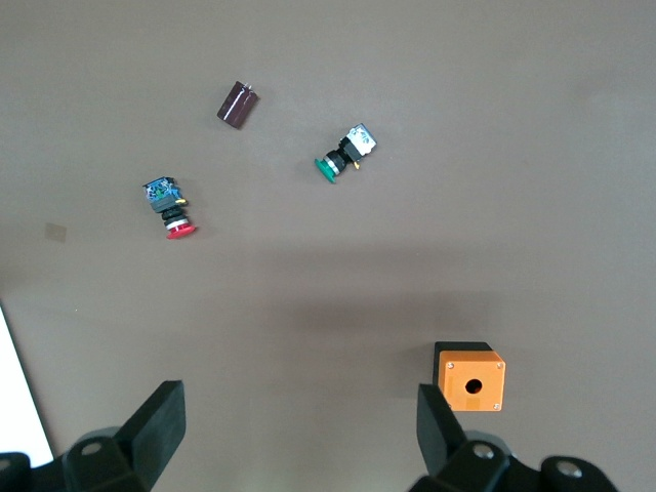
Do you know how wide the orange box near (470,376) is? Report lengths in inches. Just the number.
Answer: 3.4
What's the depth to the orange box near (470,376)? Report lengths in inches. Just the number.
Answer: 20.2
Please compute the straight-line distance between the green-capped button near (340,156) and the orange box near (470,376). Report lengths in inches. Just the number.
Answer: 13.0
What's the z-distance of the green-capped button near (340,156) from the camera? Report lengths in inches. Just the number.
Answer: 19.9
